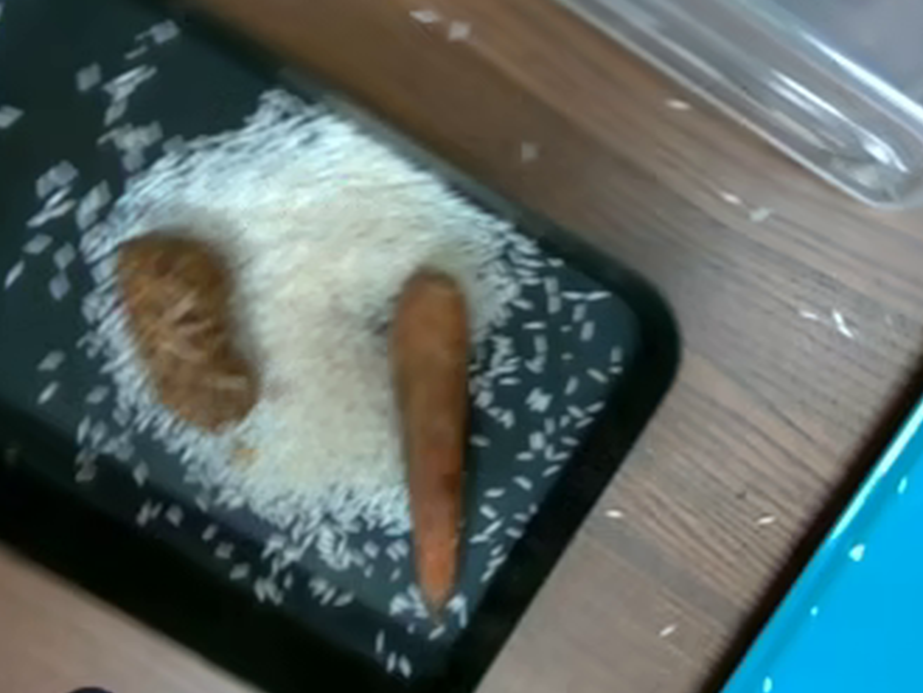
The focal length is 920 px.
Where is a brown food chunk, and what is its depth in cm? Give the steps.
Position in the image: (169, 270)
Edge pixels: (161, 234), (213, 431)
Apparent size = √((213 − 161)² + (431 − 234)²) = 204 px
True size ≈ 6.7 cm
Depth = focal length × true size ÷ apparent size = 920 × 6.7 ÷ 204 = 30.2 cm
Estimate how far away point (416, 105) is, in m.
0.307
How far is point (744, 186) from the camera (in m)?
0.313
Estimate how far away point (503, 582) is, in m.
0.338
